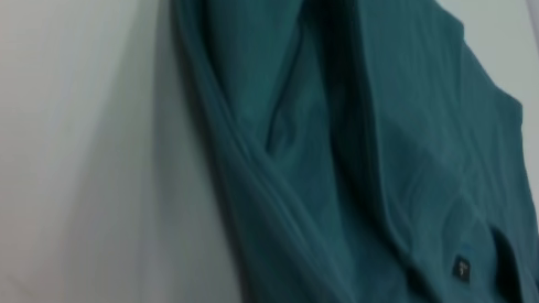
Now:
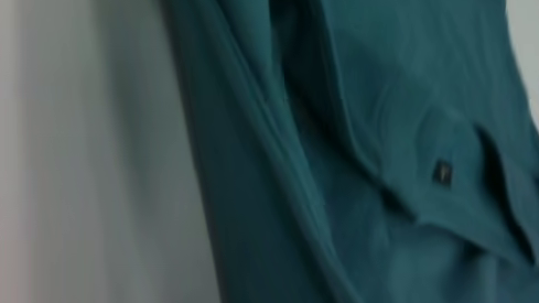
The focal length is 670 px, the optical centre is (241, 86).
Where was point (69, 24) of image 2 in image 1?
[156, 124]
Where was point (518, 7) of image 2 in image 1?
out of view
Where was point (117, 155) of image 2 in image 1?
[183, 256]
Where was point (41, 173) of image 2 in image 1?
[118, 265]
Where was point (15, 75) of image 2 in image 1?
[108, 167]
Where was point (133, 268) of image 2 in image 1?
out of view
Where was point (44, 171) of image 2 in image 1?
[121, 263]
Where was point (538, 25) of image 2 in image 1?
out of view
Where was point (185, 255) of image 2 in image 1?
out of view
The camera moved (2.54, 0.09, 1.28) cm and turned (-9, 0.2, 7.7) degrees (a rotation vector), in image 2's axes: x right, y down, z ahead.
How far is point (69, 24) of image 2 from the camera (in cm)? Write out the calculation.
In image 1: (156, 124)
Lens distortion: small
Corrected for the turn = (156, 124) rotated by (9, -0.2, -7.7) degrees = (152, 30)
Shift in x = 152 - 69 = 83 px
Pixels from centre = 152 - 241 = -89 px
Depth = (focal length · move right - pixels from centre · move ahead) / shift = (670 · 2.54 - (-89) · 1.28) / 83 = (1701.8 - (-113.92)) / 83 = 1815.72 / 83 = 21.9 cm
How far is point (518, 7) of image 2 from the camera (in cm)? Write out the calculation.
In image 1: out of view, so can't triangulate
Depth by eye ≈ 78.3 cm
